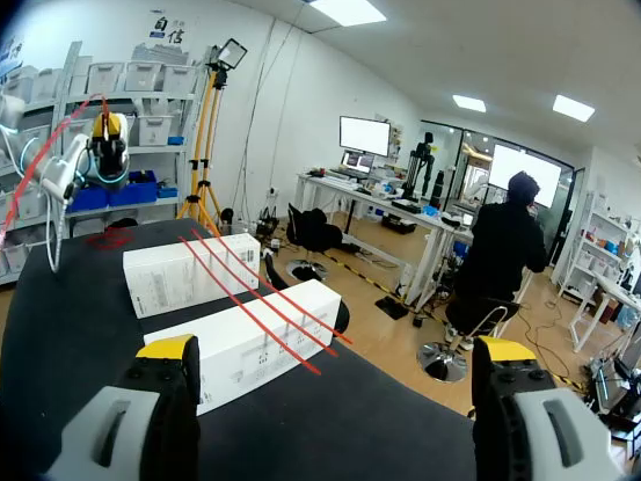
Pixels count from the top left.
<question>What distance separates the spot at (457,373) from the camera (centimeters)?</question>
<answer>119.4</answer>
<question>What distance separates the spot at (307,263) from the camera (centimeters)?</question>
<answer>228.6</answer>
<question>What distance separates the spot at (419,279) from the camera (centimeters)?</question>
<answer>181.3</answer>
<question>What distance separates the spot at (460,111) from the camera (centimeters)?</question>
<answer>409.6</answer>
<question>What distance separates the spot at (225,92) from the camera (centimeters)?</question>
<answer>206.3</answer>
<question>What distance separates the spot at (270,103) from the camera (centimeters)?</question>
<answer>252.2</answer>
